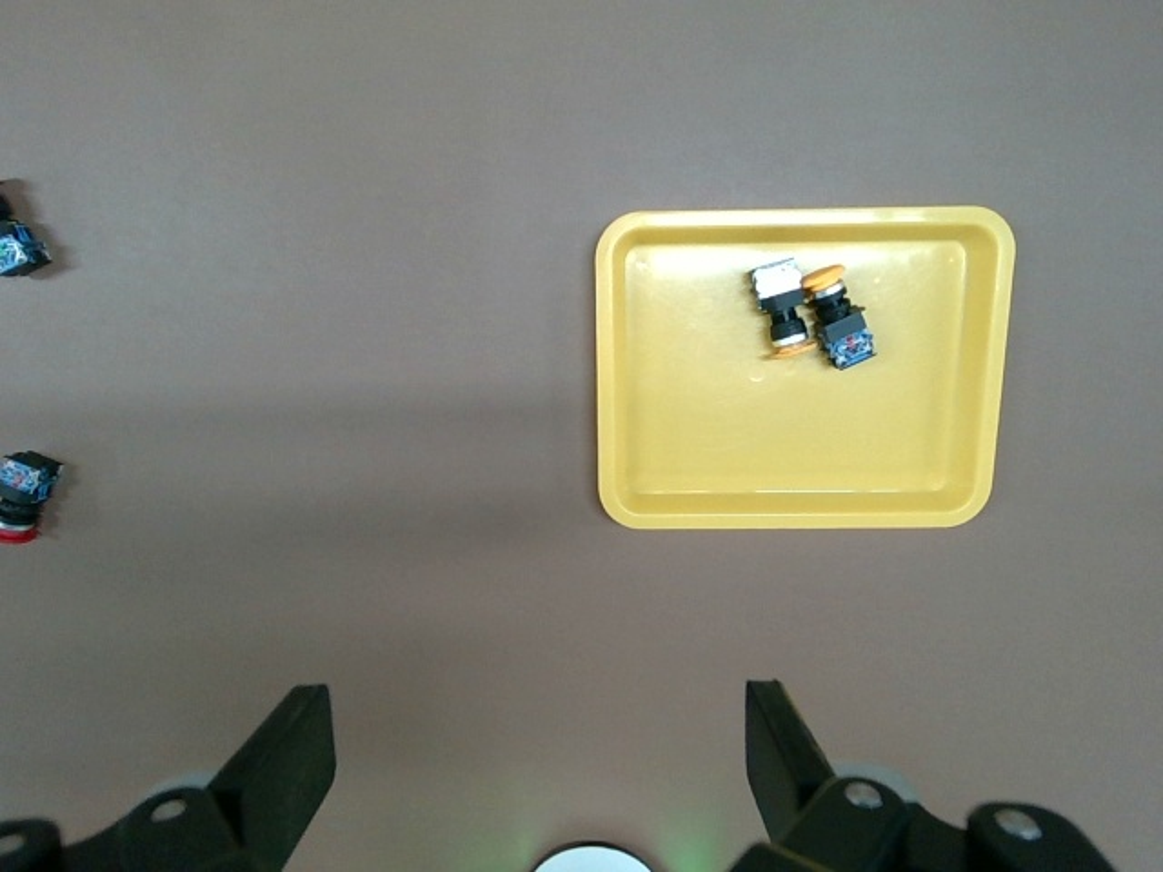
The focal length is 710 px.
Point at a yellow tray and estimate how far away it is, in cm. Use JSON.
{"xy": [720, 435], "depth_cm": 61.7}
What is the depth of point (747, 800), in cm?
68.8
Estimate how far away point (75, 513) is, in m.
0.656
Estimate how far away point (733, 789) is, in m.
0.686
